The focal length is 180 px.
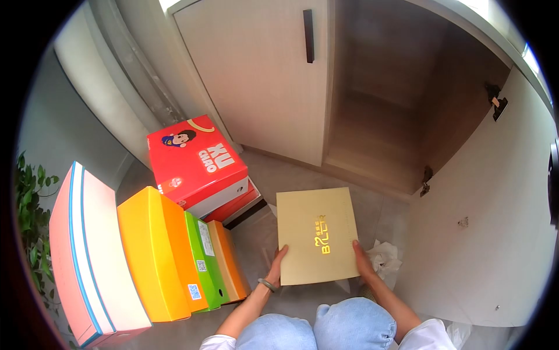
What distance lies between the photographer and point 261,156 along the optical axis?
0.81m

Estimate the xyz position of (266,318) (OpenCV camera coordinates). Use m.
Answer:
(-0.038, 0.226, 0.237)

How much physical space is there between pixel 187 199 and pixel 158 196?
0.11 meters

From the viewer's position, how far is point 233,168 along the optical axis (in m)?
0.42

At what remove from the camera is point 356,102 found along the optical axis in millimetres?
632

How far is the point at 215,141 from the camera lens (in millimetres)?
474

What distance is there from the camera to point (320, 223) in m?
0.53

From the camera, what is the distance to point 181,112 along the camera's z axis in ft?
2.07

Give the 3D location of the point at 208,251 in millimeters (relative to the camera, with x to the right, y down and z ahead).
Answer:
(-193, 159, 375)

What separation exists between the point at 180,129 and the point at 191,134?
5.1 centimetres

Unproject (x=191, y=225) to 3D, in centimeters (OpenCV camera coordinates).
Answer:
(-21.3, 8.9, 34.4)

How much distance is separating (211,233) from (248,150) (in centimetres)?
49.4

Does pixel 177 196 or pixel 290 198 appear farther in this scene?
pixel 290 198

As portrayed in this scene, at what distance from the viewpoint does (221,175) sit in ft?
1.34

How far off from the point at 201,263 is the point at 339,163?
1.839 ft

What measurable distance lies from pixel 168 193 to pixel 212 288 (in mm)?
232

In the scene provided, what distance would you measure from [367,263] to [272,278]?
27.7cm

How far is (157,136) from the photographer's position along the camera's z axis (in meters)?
0.43

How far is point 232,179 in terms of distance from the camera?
419 millimetres
